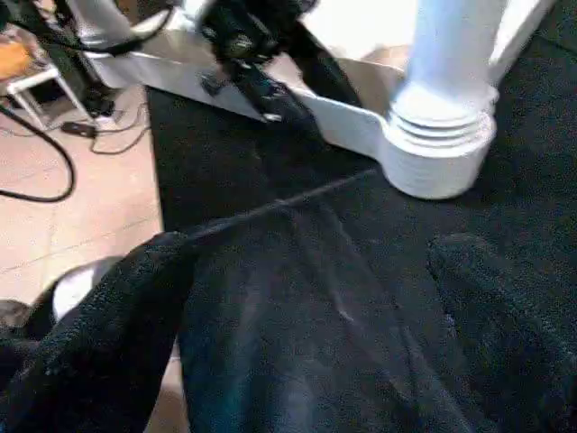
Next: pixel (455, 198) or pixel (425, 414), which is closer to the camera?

pixel (425, 414)

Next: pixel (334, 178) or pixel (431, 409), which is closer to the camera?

pixel (431, 409)

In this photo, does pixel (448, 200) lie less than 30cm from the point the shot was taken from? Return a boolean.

true

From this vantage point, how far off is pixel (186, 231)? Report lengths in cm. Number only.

28.0

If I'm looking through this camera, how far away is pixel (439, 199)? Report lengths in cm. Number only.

25.4

